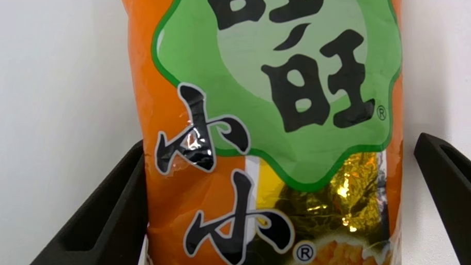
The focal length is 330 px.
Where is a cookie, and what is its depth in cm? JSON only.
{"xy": [269, 150], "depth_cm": 8.4}
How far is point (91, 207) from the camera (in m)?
0.084
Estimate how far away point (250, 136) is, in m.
0.085
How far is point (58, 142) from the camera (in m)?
0.134
